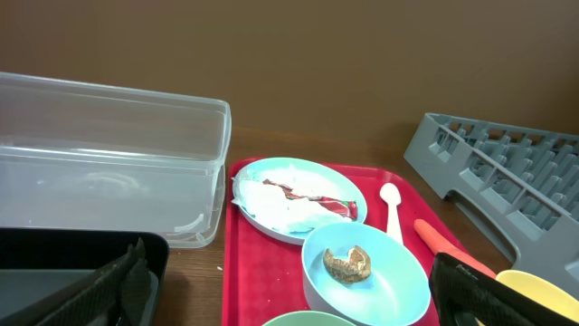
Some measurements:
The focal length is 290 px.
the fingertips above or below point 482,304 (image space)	Above
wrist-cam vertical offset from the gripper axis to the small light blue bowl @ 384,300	Down 0.182 m
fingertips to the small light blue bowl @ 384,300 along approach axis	0.134 m
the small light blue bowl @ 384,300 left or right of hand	Right
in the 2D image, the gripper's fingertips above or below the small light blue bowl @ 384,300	Above
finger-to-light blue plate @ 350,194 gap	0.353 m
